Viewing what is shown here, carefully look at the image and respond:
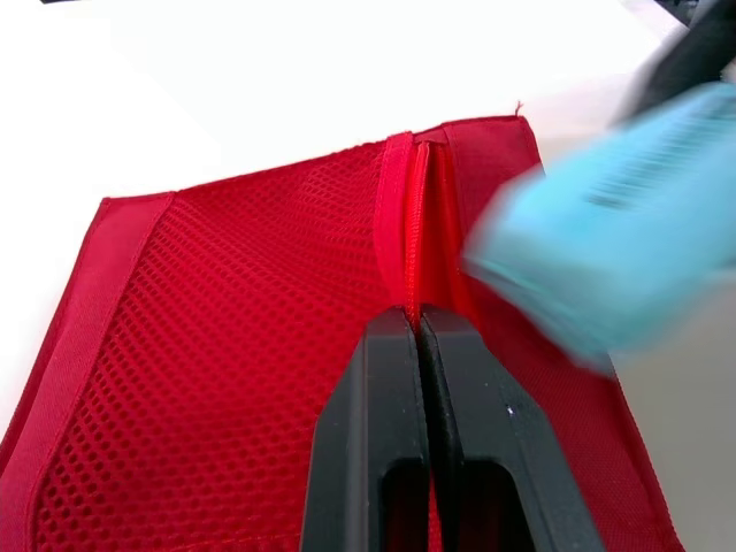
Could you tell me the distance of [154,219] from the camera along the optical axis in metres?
0.171

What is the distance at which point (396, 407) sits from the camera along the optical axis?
6.3cm

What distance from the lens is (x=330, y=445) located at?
0.199 ft

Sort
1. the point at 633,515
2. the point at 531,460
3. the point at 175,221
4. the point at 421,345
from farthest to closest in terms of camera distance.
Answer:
the point at 175,221 > the point at 633,515 > the point at 421,345 > the point at 531,460

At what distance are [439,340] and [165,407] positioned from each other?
86 mm

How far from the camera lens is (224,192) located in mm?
173

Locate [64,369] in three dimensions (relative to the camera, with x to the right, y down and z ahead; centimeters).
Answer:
(-9.5, 2.9, 13.9)

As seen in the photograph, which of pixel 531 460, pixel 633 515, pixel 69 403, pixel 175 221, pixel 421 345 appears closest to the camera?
pixel 531 460

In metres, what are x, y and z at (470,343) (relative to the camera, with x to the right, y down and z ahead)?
(0.017, 0.011, 0.074)

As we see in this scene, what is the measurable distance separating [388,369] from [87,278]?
0.144 metres

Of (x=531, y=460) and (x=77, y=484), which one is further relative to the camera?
(x=77, y=484)

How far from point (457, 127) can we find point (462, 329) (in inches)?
4.31

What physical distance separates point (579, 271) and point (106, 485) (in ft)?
0.411

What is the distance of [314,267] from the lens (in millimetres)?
138

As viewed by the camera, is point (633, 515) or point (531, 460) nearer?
point (531, 460)

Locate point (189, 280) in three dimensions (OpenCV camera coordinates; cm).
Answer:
(-5.9, 0.1, 14.9)

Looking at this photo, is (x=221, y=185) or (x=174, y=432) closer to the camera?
(x=174, y=432)

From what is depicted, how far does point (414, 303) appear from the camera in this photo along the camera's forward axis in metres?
0.096

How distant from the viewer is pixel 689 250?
95 mm

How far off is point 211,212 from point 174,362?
0.061 m

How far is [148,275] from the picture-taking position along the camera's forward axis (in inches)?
6.07

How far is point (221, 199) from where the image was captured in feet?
0.560
